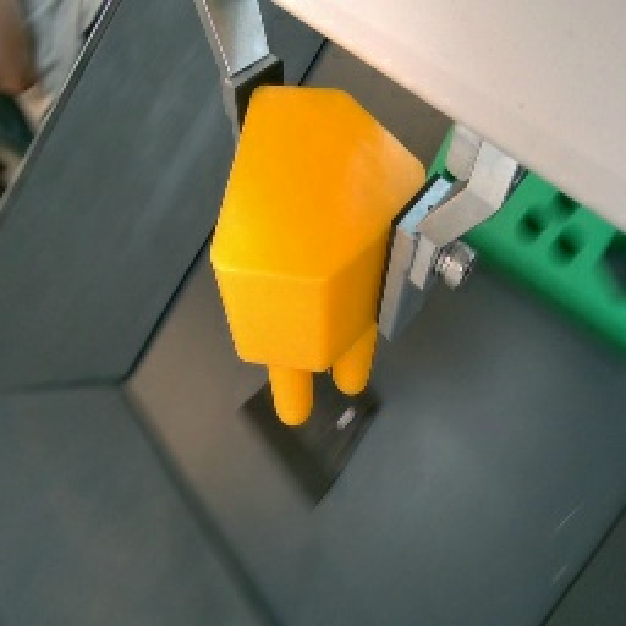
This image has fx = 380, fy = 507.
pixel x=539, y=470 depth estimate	37 centimeters
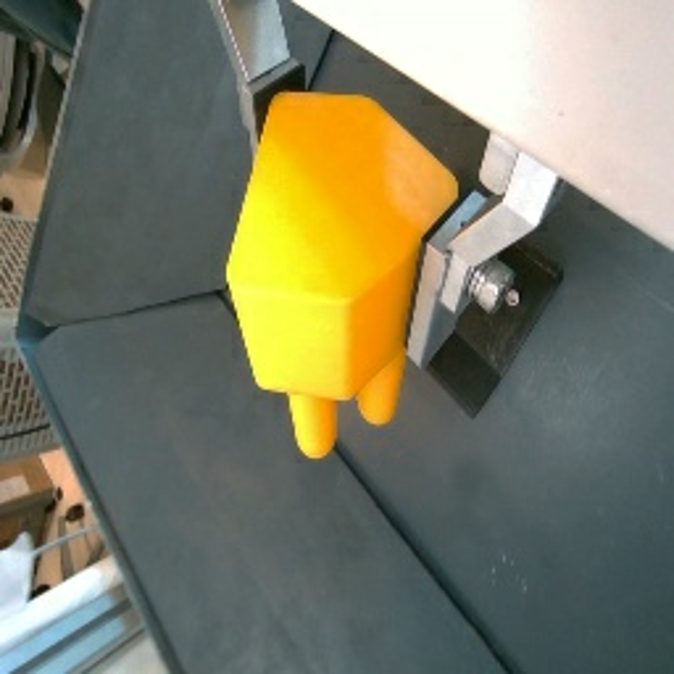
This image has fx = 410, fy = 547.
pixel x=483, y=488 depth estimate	36 centimeters
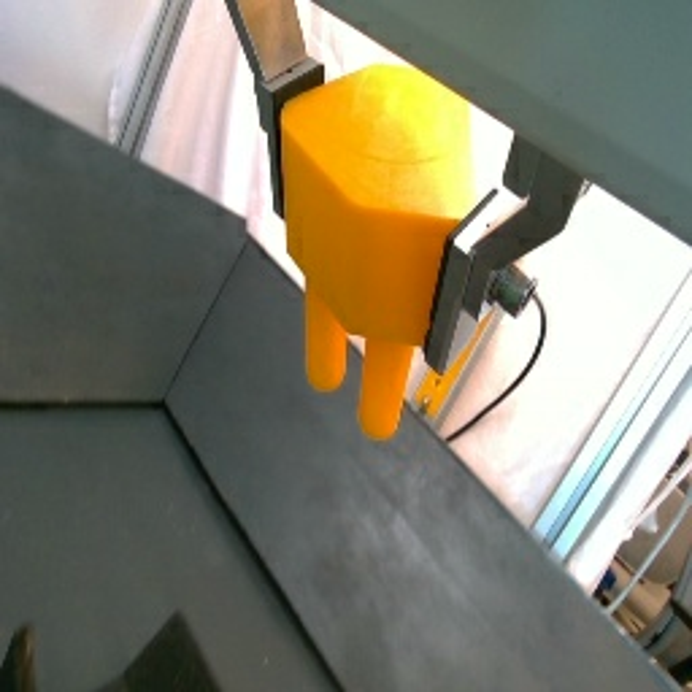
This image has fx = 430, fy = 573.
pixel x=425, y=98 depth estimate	14 centimeters
